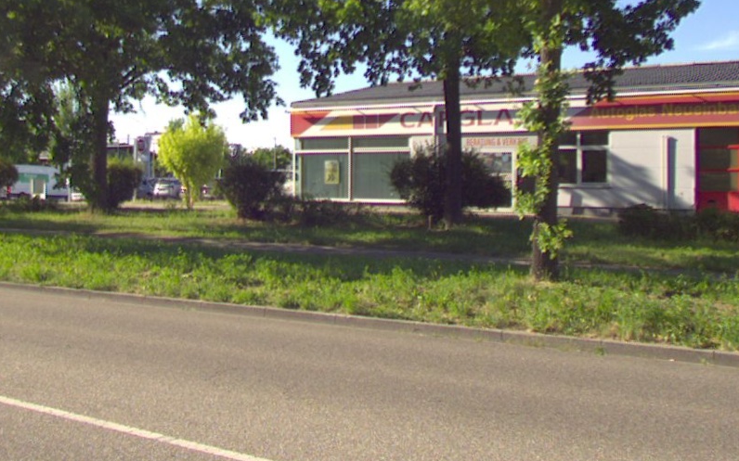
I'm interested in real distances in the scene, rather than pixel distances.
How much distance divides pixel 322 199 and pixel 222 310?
12.5m

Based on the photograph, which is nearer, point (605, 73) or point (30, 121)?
point (30, 121)

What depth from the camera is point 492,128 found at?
33422 mm

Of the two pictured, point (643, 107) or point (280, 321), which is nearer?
point (280, 321)

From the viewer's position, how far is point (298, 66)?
2360 centimetres

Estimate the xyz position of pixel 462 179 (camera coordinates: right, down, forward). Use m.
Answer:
(2.09, -1.19, 22.58)

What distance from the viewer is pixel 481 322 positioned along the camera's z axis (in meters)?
10.8

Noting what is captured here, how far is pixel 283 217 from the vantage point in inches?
1000

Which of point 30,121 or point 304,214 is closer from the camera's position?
point 30,121

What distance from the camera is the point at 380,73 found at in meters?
24.4

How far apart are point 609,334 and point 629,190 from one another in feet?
72.7

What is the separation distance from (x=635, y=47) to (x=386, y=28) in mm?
5079

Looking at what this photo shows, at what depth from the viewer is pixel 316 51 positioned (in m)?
23.9

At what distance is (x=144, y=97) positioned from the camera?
1103 inches

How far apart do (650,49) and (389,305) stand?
11.3 m

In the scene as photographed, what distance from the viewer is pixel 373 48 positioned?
20019mm

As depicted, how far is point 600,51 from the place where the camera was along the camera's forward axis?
19.8m

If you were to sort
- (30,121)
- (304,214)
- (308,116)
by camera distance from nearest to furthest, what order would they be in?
1. (30,121)
2. (304,214)
3. (308,116)

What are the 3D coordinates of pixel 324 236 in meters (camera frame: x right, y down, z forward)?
(-1.09, 0.14, 22.03)

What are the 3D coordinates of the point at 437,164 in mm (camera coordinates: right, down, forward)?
(1554, -1553, 22928)

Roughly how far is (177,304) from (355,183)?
24.5 meters

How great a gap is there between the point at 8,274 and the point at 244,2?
43.5 feet

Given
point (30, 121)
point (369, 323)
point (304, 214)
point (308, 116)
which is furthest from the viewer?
point (308, 116)
